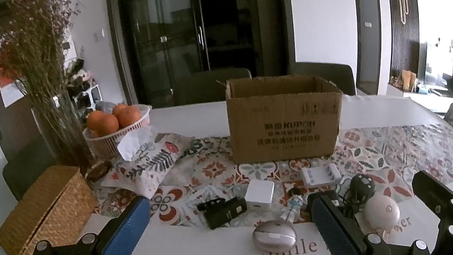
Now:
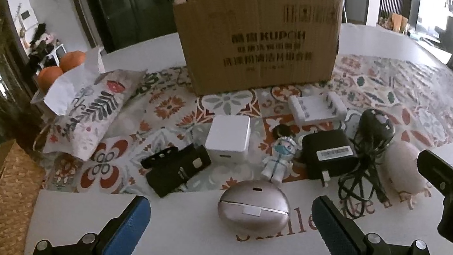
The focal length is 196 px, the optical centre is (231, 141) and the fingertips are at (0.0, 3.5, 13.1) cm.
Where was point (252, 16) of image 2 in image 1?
[279, 111]
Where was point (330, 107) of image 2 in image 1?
[330, 175]
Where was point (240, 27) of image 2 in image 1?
[271, 118]
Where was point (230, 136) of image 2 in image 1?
[261, 193]
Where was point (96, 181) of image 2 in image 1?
[155, 215]
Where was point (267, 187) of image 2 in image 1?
[283, 224]
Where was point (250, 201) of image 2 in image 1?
[273, 231]
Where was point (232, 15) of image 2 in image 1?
[266, 110]
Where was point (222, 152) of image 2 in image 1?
[255, 203]
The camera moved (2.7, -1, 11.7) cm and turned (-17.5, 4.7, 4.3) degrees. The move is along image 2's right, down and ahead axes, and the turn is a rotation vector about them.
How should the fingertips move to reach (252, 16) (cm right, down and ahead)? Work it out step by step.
In image 1: (279, 111)
Lens distortion: too large to triangulate
Estimated depth ~ 20.1 cm
Right of the camera ~ 2.6 cm
Down from the camera ~ -15.1 cm
Offset = (right, down, depth) - fingertips = (2.6, -15.1, 20.1) - (0.0, 3.5, 13.1) = (2.6, -18.6, 7.0) cm
Would closing now pinch that exact spot? no
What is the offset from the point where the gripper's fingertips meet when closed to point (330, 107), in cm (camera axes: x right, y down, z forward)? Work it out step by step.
In image 1: (330, 175)
Lens distortion: too large to triangulate
Estimated depth ~ 23.9 cm
Right of the camera ~ 13.5 cm
Down from the camera ~ -4.6 cm
Offset = (right, down, depth) - fingertips = (13.5, -4.6, 23.9) - (0.0, 3.5, 13.1) = (13.5, -8.1, 10.8) cm
Would closing now pinch that exact spot? no
